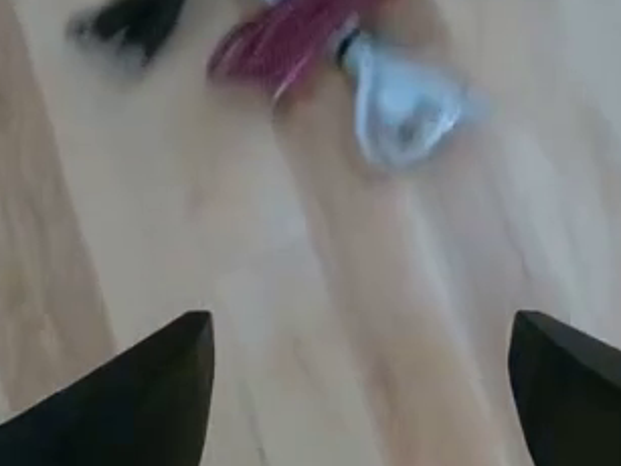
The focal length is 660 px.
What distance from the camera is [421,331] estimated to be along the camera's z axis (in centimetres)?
25.6

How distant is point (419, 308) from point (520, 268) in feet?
0.141

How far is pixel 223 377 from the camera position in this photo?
25.5 cm

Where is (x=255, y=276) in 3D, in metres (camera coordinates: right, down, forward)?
(-0.022, 0.017, 0.260)

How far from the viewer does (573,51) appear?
269mm

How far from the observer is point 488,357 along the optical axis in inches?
10.00

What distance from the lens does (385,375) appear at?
254mm

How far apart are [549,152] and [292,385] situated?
138 mm

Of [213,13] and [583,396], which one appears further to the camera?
[213,13]

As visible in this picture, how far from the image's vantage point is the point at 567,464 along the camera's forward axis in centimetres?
8.7

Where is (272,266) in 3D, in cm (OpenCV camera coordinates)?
(-1.5, 1.3, 26.0)

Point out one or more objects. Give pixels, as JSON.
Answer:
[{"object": "white cable", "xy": [407, 102]}]

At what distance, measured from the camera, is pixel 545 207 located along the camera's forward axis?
261mm

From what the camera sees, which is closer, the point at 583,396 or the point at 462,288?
the point at 583,396

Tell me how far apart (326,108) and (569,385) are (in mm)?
198

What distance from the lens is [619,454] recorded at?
7.5 cm

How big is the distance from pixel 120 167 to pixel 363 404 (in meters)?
0.136
